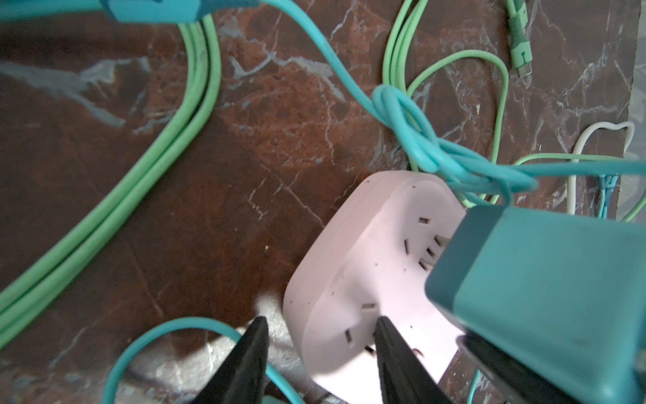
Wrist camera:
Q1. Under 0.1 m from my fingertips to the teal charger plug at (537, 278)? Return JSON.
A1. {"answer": true}

